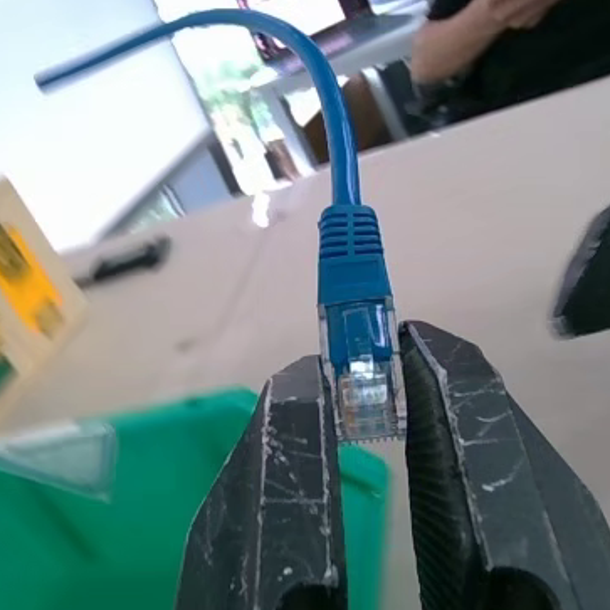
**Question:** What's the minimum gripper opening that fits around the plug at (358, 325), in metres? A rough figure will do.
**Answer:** Around 0.01 m across.

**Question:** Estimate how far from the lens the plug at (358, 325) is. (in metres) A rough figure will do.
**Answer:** The camera is 0.09 m from the plug at (358, 325).

